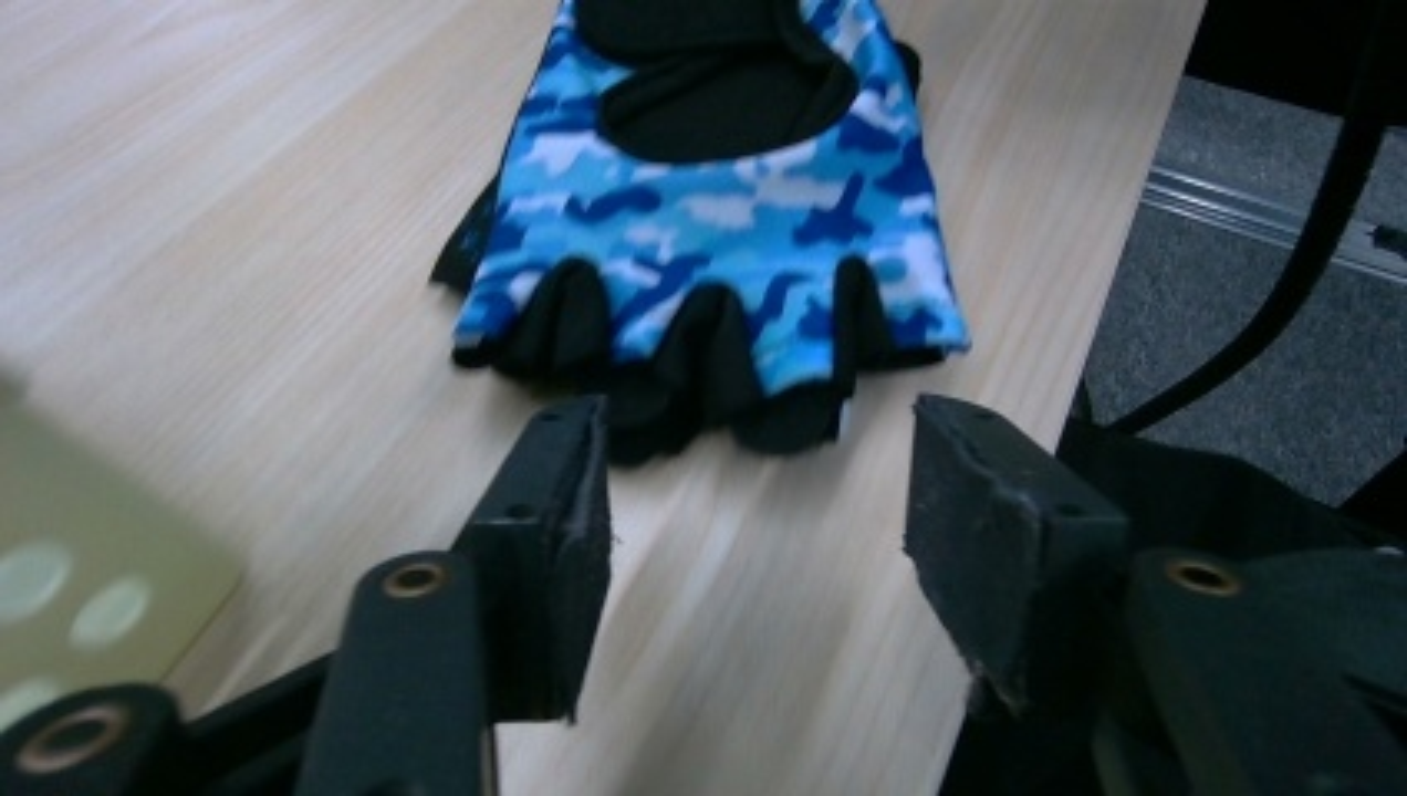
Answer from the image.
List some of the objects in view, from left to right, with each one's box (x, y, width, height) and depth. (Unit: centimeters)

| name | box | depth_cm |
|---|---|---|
| beige box with dots | [0, 388, 239, 342] | 9.4 |
| blue camouflage fingerless glove | [435, 0, 534, 461] | 13.3 |

